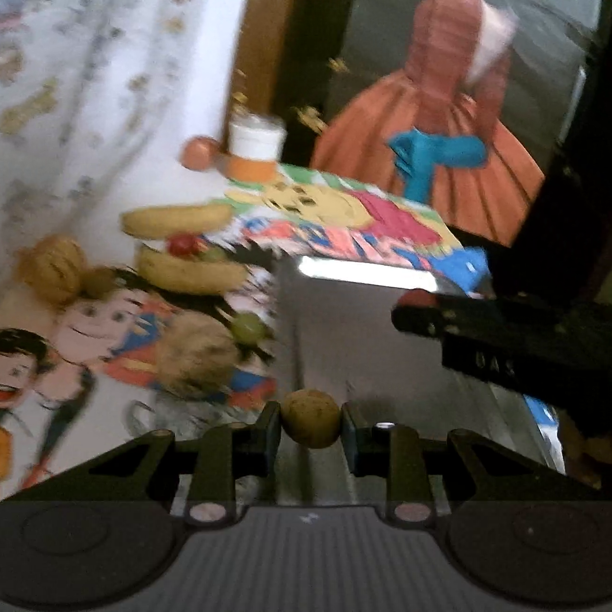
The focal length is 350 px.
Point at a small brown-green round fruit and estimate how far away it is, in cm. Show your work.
Location: (248, 328)
Endpoints: (236, 315), (258, 342)
Size in pixels = sqrt((258 - 236)**2 + (342 - 315)**2) = 35 px
Physical size ~ 2.6 cm
Distance = focal length * physical size / size in pixels = 350 * 2.6 / 35 = 26.0 cm
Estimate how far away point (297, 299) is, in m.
0.32
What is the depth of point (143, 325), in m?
0.25
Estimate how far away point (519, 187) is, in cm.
76.4
